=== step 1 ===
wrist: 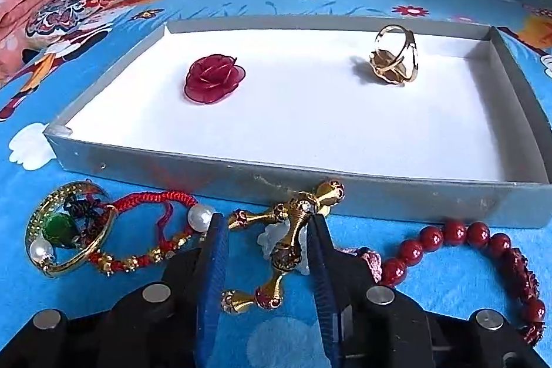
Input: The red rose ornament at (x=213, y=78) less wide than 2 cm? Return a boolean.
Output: false
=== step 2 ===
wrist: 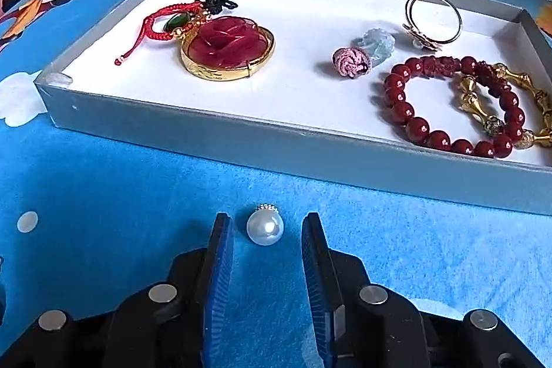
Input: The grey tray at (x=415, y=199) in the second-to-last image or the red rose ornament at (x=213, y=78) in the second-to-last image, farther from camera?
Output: the red rose ornament
